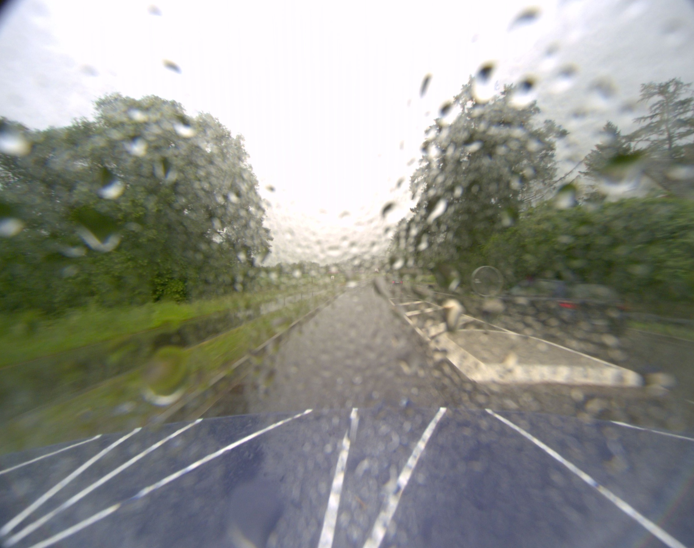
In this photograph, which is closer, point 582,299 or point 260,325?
point 582,299

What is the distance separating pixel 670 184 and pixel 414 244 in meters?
22.0

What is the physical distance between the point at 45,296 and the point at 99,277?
3.41 metres

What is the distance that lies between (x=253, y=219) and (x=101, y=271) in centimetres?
1223

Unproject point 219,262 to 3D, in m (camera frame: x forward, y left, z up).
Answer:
(22.42, 10.73, 0.96)

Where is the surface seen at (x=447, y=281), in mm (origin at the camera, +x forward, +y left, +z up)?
(31063, -12222, -969)

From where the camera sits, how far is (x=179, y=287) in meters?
20.3

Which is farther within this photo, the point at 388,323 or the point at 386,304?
the point at 386,304

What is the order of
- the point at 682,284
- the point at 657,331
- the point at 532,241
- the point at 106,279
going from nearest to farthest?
1. the point at 657,331
2. the point at 682,284
3. the point at 532,241
4. the point at 106,279

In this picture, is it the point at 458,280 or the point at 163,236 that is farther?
the point at 458,280

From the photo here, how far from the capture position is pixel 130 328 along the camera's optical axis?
8.22 metres

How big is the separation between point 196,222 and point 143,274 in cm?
556

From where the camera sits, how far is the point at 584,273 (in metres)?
11.3

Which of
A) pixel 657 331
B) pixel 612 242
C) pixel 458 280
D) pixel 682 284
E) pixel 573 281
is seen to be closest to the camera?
pixel 657 331

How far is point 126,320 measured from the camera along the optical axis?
8627 mm

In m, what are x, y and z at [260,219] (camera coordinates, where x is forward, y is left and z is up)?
(29.08, 9.44, 5.92)

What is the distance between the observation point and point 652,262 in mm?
8618

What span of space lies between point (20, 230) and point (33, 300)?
7232 millimetres

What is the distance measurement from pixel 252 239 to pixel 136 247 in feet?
33.2

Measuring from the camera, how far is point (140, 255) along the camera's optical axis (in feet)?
63.6

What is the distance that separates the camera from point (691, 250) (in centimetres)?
779

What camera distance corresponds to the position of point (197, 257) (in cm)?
2249

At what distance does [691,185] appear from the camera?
14355 millimetres
